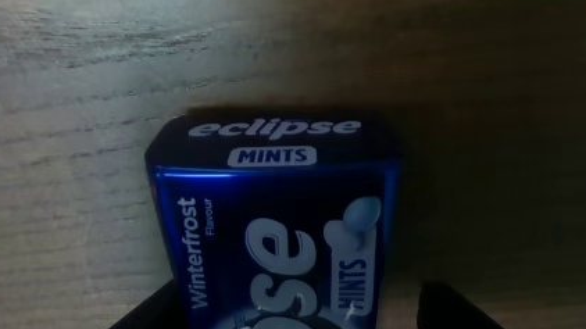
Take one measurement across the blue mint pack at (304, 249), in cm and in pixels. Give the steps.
Real size: about 3.4 cm
Edge pixels: (168, 249), (385, 249)
Size in the image = 385 - 168 = 217 px
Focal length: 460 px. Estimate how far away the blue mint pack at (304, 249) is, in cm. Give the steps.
Depth = focal length * real size / size in the image = 460 * 3.4 / 217 = 7.2 cm
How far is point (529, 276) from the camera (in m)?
0.104
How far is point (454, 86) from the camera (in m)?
0.085
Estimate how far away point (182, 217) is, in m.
0.068
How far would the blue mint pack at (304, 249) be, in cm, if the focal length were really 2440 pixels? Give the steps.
Depth = focal length * real size / size in the image = 2440 * 3.4 / 217 = 38.2 cm
